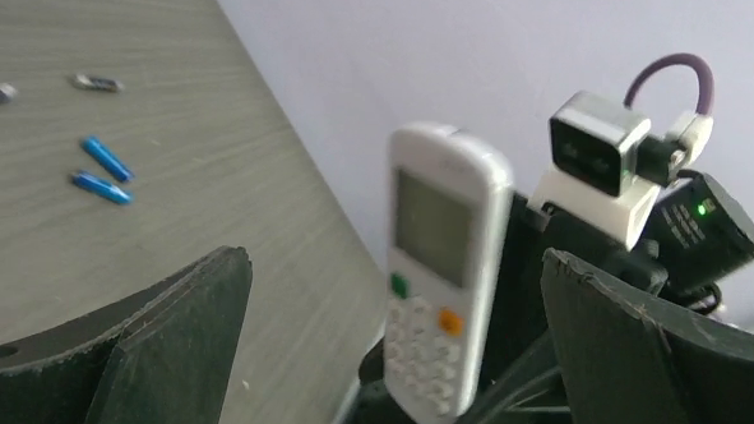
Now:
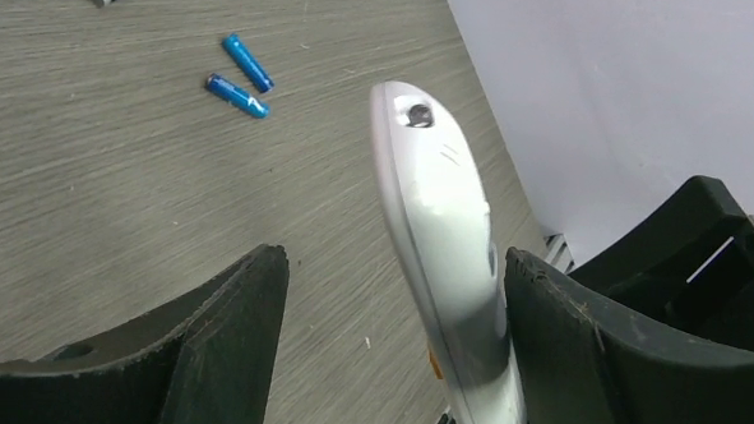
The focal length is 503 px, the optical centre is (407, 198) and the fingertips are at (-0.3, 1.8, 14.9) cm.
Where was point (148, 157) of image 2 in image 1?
[26, 245]
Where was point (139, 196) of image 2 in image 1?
[22, 278]
